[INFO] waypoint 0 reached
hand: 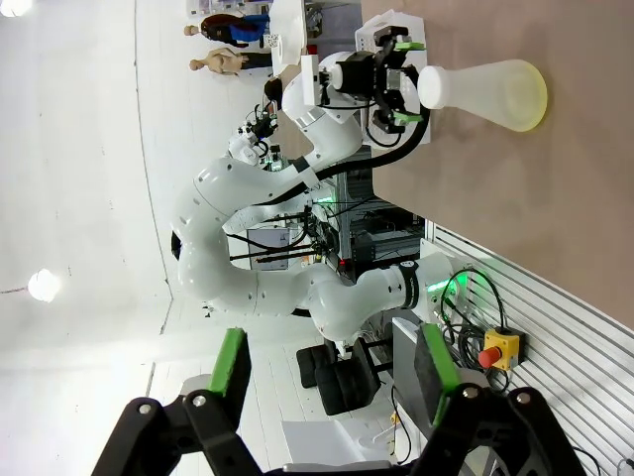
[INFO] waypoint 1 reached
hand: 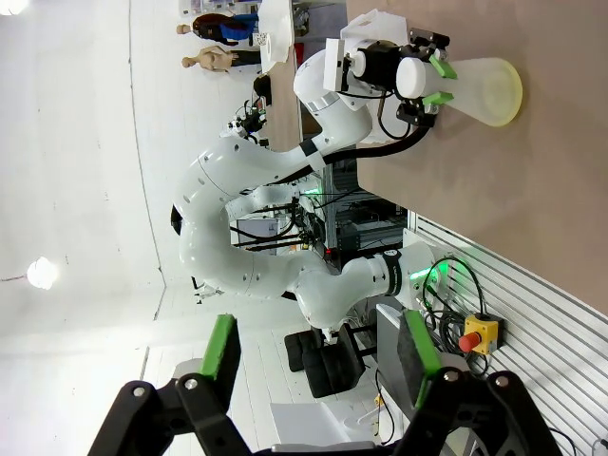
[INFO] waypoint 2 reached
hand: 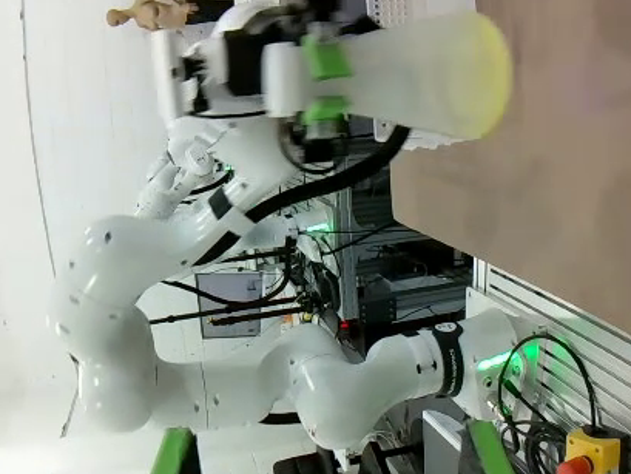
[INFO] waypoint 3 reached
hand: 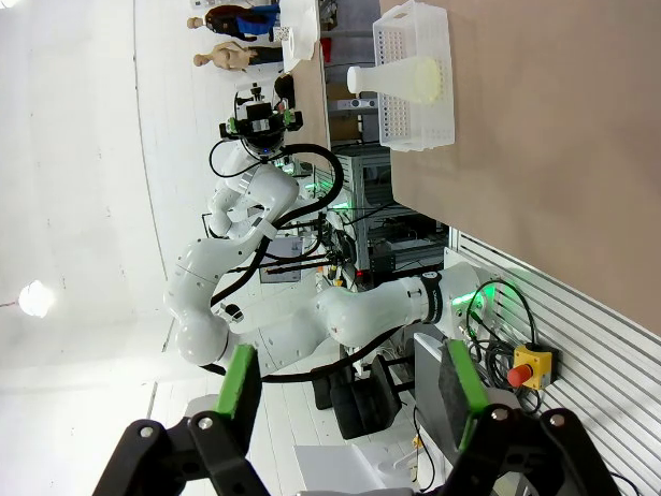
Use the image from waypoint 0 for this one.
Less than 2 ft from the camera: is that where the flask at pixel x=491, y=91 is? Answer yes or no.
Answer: yes
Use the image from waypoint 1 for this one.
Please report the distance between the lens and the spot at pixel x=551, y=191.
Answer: The spot at pixel x=551, y=191 sits about 1.2 ft away.
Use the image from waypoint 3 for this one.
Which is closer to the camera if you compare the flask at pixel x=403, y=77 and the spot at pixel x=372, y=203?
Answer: Looks like the flask at pixel x=403, y=77.
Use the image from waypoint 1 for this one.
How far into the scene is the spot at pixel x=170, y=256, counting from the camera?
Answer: About 12.6 ft.
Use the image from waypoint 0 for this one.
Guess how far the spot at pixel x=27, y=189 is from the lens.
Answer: The spot at pixel x=27, y=189 sits about 10.0 ft away.
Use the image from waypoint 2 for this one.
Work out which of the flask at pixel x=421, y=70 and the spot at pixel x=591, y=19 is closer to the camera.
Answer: The flask at pixel x=421, y=70, by the look of it.
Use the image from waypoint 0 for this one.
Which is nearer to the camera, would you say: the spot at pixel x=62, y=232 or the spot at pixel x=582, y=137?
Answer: It's the spot at pixel x=582, y=137.
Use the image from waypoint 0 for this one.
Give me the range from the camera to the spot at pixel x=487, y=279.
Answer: Estimated at 2.5 ft.
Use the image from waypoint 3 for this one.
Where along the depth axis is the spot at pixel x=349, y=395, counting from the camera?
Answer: Depth: 8.5 ft.
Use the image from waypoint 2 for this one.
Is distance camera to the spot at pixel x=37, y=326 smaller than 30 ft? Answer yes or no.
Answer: yes
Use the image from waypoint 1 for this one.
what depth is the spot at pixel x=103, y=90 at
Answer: I'd estimate 10.1 ft.
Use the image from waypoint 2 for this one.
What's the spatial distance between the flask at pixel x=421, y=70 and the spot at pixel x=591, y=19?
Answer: They're about 0.8 ft apart.
